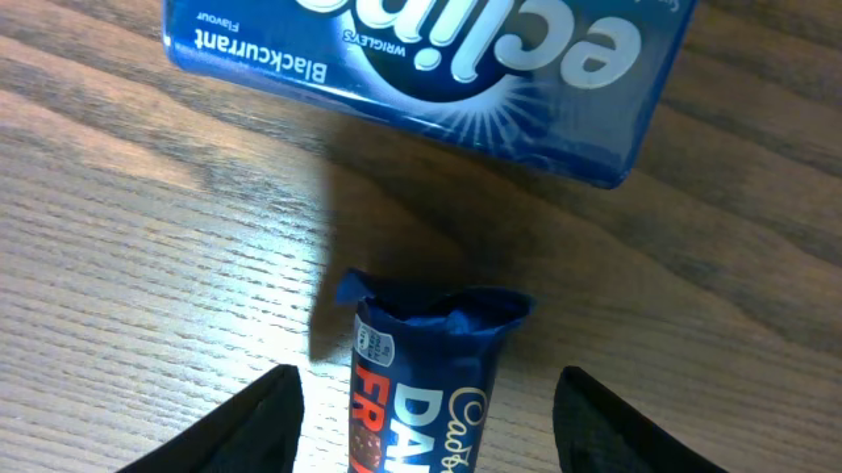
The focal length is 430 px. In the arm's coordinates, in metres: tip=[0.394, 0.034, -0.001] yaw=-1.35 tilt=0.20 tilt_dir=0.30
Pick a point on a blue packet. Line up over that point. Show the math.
Blue packet: pixel (430, 333)
Where the gripper would land: (420, 388)
Offset right in the picture ≈ 0.002 m
Offset up in the picture ≈ 0.018 m
Picture right, in the arm's axes = (cos(yaw), sin(yaw)) = (cos(-1.35), sin(-1.35)) = (0.219, -0.976)
Picture up, in the arm's axes = (-sin(yaw), cos(yaw)) = (0.976, 0.219)
Move = offset right * picture right + offset up * picture up = 0.002 * (0.219, -0.976) + 0.018 * (0.976, 0.219) = (0.018, 0.002) m
Goal = tip + move = (0.394, 0.034) + (0.018, 0.002) = (0.412, 0.036) m
Length of the move = sqrt(0.018^2 + 0.002^2) = 0.018 m
Lined up already (within 0.02 m)? 0.018 < 0.02, so yes
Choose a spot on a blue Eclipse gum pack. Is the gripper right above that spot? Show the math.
Blue Eclipse gum pack: pixel (521, 79)
Where the gripper would land: (420, 388)
Offset right in the picture ≈ 0.015 m
Offset up in the picture ≈ 0.064 m
Picture right, in the arm's axes = (cos(yaw), sin(yaw)) = (cos(-1.35), sin(-1.35)) = (0.219, -0.976)
Picture up, in the arm's axes = (-sin(yaw), cos(yaw)) = (0.976, 0.219)
Move = offset right * picture right + offset up * picture up = 0.015 * (0.219, -0.976) + 0.064 * (0.976, 0.219) = (0.066, -0.001) m
Goal = tip + move = (0.394, 0.034) + (0.066, -0.001) = (0.460, 0.033) m
Length of the move = sqrt(0.066^2 + (-0.001)^2) = 0.066 m
Lined up (within 0.02 m)? 0.066 >= 0.02, so no
